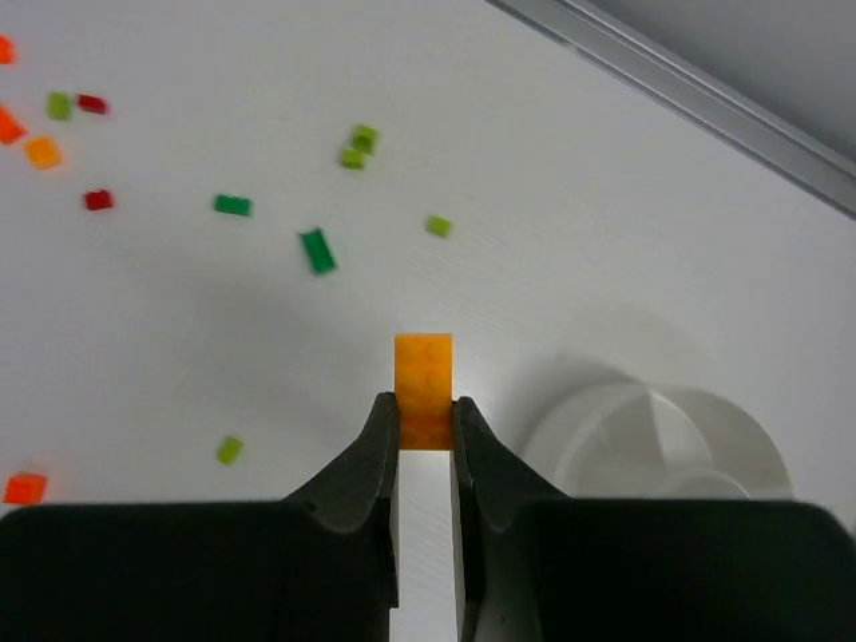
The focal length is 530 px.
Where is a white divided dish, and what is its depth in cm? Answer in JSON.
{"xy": [605, 403], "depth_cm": 29.3}
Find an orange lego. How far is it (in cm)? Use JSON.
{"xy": [424, 365], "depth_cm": 14.2}
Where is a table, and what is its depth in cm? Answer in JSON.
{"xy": [642, 201], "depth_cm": 40.2}
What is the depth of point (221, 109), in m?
0.366
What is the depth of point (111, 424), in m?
0.343
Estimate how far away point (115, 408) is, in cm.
34.4
